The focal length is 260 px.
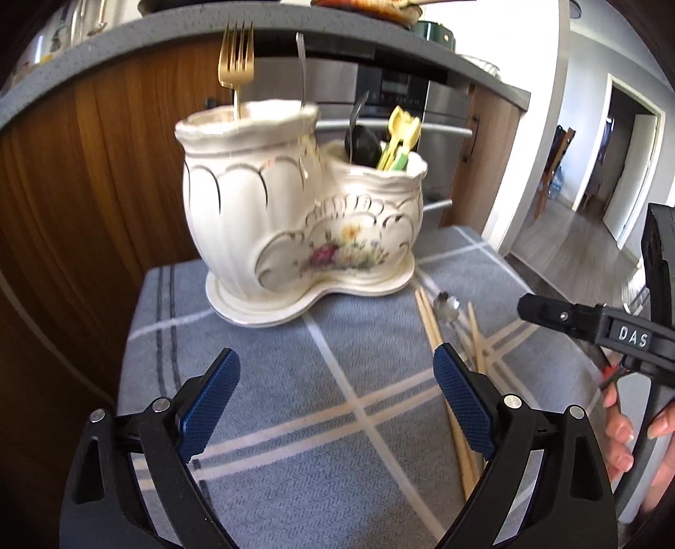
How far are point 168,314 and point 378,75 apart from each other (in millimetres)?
473

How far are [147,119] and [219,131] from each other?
0.254 m

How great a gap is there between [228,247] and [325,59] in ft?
1.161

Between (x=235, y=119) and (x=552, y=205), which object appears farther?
(x=552, y=205)

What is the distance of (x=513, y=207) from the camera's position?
89.7cm

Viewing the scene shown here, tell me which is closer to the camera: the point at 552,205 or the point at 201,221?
the point at 201,221

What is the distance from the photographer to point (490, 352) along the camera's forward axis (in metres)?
0.192

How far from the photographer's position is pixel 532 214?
170.7cm

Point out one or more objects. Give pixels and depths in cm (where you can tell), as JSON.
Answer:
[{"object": "yellow plastic utensil", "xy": [398, 134], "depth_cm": 17.7}, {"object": "gold fork", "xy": [236, 63]}]

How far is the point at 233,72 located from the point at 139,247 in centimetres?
30.0

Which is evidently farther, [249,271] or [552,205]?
[552,205]

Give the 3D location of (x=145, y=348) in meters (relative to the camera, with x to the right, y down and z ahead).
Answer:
(-0.160, 0.058, 0.168)

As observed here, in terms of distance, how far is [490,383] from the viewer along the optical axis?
0.078 meters

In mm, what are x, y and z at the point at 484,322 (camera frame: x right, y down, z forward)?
(140, 41, 217)

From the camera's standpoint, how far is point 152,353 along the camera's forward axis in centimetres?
16.6

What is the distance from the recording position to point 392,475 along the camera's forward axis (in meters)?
0.123

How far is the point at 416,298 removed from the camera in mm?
233

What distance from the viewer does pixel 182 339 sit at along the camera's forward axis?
0.181m
